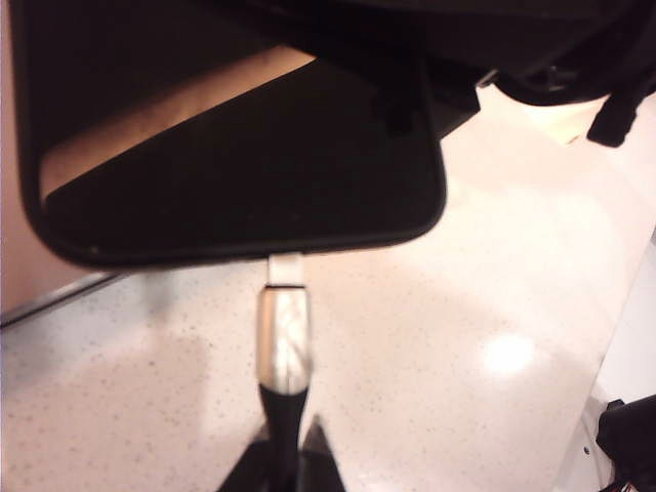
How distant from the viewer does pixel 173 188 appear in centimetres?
8.0

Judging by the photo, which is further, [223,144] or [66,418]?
[66,418]

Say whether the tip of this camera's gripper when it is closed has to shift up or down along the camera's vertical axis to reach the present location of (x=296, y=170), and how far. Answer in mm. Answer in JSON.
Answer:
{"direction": "up", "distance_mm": 53}

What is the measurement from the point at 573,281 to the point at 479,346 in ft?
0.49

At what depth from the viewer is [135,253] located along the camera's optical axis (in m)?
0.07

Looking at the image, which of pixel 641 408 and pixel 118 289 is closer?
pixel 118 289

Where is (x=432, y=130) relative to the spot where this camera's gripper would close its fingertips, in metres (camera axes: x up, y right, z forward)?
(0.064, 0.030, 0.007)

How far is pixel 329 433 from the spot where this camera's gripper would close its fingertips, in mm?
108

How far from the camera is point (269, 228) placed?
0.08m

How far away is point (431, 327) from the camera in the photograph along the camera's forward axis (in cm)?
25.9

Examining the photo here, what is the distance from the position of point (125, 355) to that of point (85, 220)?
0.366 ft

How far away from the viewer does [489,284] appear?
31.0 centimetres

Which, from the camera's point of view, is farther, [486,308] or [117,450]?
[486,308]

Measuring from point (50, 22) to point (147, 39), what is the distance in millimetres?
15

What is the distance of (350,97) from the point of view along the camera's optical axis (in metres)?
0.10

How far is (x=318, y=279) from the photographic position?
0.23m

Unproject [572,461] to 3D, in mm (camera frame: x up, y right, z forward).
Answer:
(-154, 169, 335)

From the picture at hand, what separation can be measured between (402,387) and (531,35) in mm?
172

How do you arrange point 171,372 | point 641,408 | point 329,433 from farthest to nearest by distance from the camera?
point 641,408, point 329,433, point 171,372

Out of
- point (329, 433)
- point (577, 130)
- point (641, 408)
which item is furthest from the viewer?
point (577, 130)

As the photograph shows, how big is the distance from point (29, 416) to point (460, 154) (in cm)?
33.6

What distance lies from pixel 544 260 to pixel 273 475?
33.7cm

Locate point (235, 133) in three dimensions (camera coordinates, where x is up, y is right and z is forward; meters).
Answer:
(0.021, -0.019, 0.086)

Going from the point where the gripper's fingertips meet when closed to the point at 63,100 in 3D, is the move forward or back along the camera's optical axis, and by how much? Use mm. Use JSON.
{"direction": "back", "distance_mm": 19}

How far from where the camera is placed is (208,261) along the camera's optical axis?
81 mm

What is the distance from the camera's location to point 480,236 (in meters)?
0.34

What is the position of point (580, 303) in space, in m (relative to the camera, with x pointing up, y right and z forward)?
(-0.043, 0.187, 0.359)
